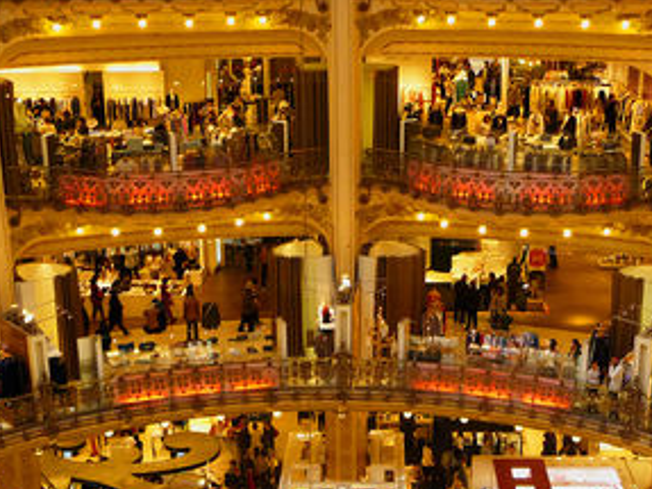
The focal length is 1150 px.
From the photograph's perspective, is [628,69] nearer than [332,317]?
No

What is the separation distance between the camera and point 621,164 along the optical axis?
22946 mm

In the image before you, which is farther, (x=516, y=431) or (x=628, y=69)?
(x=628, y=69)

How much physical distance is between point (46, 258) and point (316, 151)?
6.86 meters

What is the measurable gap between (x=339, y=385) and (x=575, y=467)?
5.41m

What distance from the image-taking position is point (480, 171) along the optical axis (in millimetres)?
23067

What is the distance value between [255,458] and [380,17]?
32.9 ft

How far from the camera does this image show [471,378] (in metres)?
22.4

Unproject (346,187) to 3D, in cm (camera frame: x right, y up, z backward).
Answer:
(44, 119, -2456)

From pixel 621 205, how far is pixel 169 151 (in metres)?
9.17

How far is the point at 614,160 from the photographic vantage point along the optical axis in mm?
22938

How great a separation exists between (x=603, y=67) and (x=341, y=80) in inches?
737

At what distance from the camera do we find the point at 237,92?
3486 centimetres

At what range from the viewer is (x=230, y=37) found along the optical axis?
79.9ft

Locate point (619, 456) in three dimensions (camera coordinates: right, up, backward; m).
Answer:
(6.56, -4.72, -25.44)

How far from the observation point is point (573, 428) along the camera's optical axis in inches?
851

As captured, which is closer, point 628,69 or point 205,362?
point 205,362

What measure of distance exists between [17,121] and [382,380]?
948 centimetres

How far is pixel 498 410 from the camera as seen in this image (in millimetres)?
22181

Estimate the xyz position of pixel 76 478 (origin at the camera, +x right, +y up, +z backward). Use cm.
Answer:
(-514, -482, -2353)

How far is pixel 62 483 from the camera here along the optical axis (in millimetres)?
23573
